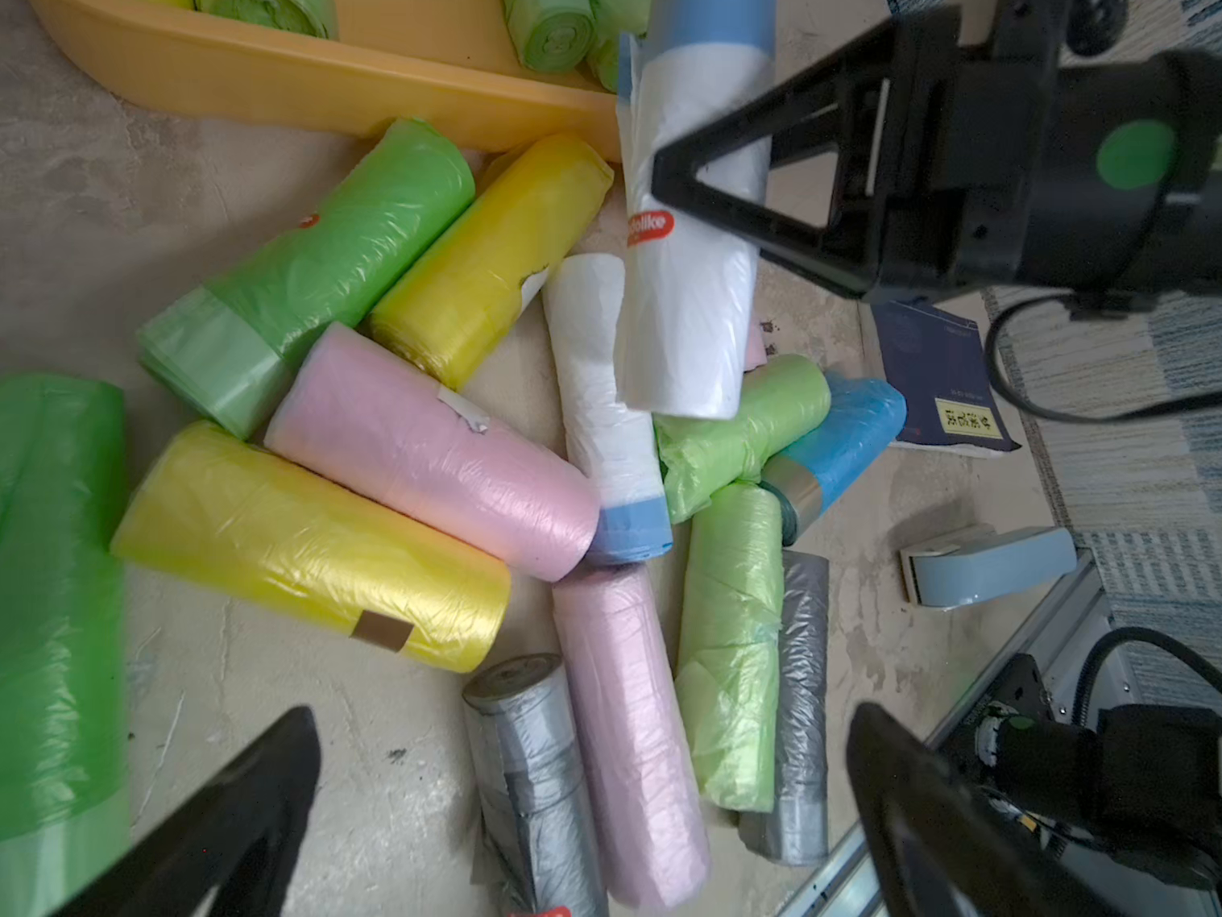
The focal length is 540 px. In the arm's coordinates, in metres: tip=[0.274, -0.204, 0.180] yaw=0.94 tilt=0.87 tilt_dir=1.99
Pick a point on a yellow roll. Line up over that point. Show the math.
Yellow roll: pixel (238, 522)
Where the gripper would land: (417, 646)
Offset right in the image ≈ -0.061 m
Offset up in the image ≈ 0.040 m
Image right, in the arm's axes = (cos(yaw), sin(yaw)) = (cos(0.94), sin(0.94)) = (0.590, 0.808)
Image up, in the arm's axes = (-sin(yaw), cos(yaw)) = (-0.808, 0.590)
Move = offset right × image right + offset up × image up = -0.061 × (0.590, 0.808) + 0.040 × (-0.808, 0.590) = (-0.068, -0.026) m
Goal = tip + move = (0.274, -0.204) + (-0.068, -0.026) = (0.206, -0.230) m
Length of the move = √((-0.068)² + (-0.026)²) = 0.073 m
Lined up to begin with (within 0.02 m)? 0.073 ≥ 0.02, so no
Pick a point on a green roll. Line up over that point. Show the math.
Green roll: pixel (233, 338)
Where the gripper would land: (417, 646)
Offset right in the image ≈ -0.071 m
Offset up in the image ≈ 0.098 m
Image right, in the arm's axes = (cos(yaw), sin(yaw)) = (cos(0.94), sin(0.94)) = (0.590, 0.808)
Image up, in the arm's axes = (-sin(yaw), cos(yaw)) = (-0.808, 0.590)
Move = offset right × image right + offset up × image up = -0.071 × (0.590, 0.808) + 0.098 × (-0.808, 0.590) = (-0.121, 0.000) m
Goal = tip + move = (0.274, -0.204) + (-0.121, 0.000) = (0.153, -0.204) m
Length of the move = √((-0.121)² + 0.000²) = 0.121 m
Lined up to begin with (within 0.02 m)? 0.121 ≥ 0.02, so no
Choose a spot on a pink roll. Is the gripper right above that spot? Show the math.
Pink roll: pixel (367, 425)
Where the gripper would land: (417, 646)
Offset right in the image ≈ -0.026 m
Offset up in the image ≈ 0.073 m
Image right, in the arm's axes = (cos(yaw), sin(yaw)) = (cos(0.94), sin(0.94)) = (0.590, 0.808)
Image up, in the arm's axes = (-sin(yaw), cos(yaw)) = (-0.808, 0.590)
Move = offset right × image right + offset up × image up = -0.026 × (0.590, 0.808) + 0.073 × (-0.808, 0.590) = (-0.074, 0.022) m
Goal = tip + move = (0.274, -0.204) + (-0.074, 0.022) = (0.200, -0.182) m
Length of the move = √((-0.074)² + 0.022²) = 0.077 m
Lined up (within 0.02 m)? 0.077 ≥ 0.02, so no
